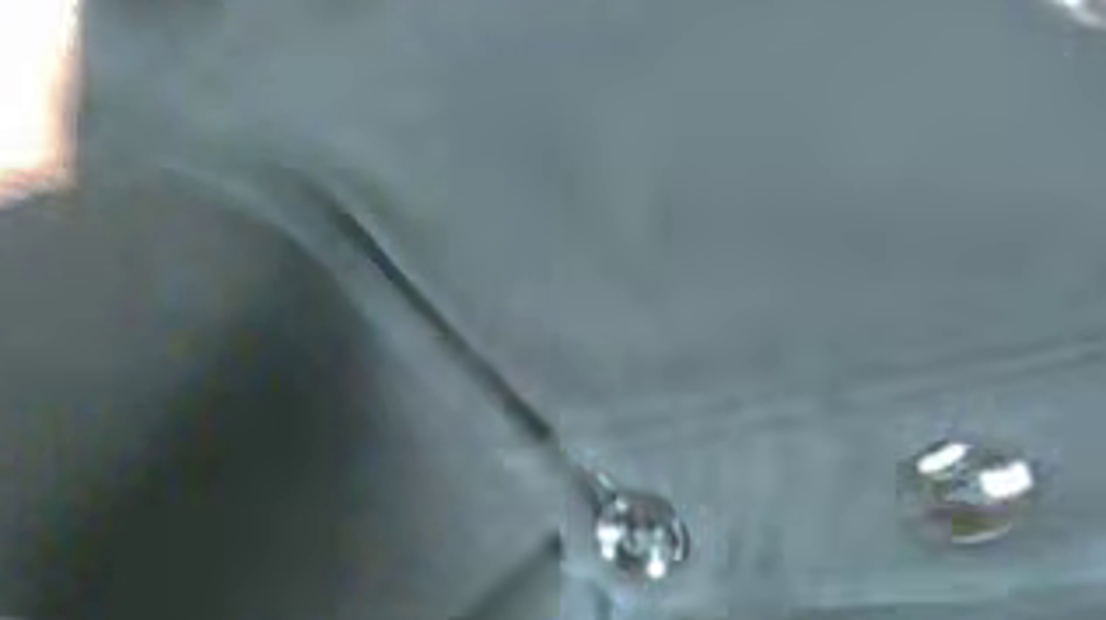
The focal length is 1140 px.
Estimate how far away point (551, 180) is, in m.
0.18
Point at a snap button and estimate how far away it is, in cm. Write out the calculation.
Pixel: (967, 478)
Edges: (905, 483), (1026, 503)
Apparent size = √((1026 - 905)² + (503 - 483)²) = 123 px
Actual size ≈ 1.8 cm
Distance = focal length · actual size / apparent size = 1140 · 1.8 / 123 = 16.7 cm
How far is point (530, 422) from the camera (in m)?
0.19
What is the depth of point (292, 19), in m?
0.20
